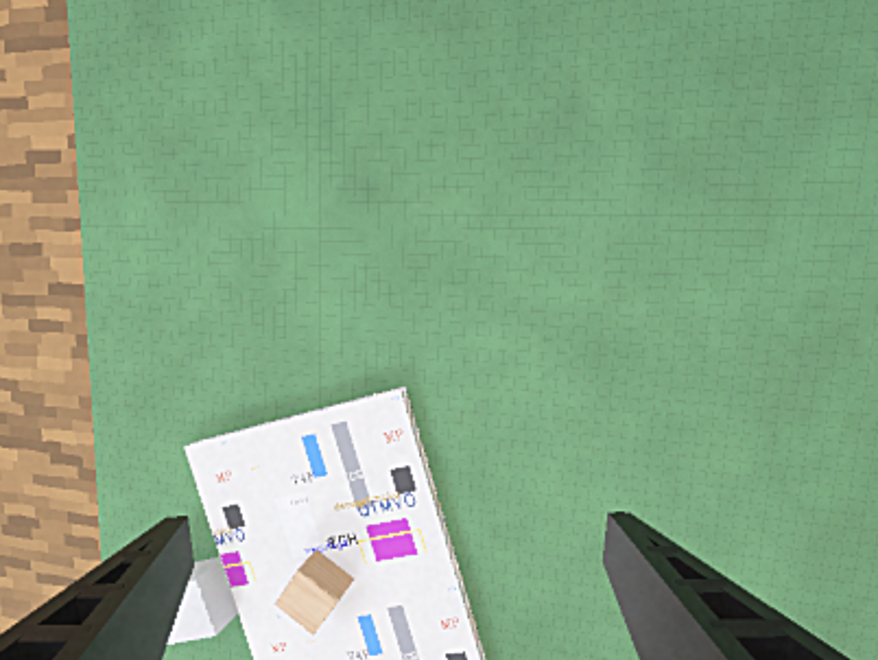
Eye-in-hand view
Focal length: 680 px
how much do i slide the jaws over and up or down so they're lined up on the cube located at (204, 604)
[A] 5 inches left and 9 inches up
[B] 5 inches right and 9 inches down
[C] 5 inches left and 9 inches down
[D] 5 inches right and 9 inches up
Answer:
[C] 5 inches left and 9 inches down
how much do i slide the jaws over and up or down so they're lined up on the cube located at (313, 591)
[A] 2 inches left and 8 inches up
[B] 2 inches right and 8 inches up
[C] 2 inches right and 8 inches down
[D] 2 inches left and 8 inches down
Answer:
[D] 2 inches left and 8 inches down
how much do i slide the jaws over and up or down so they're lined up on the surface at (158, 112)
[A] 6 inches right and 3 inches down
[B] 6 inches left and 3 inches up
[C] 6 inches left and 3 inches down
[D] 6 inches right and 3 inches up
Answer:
[B] 6 inches left and 3 inches up
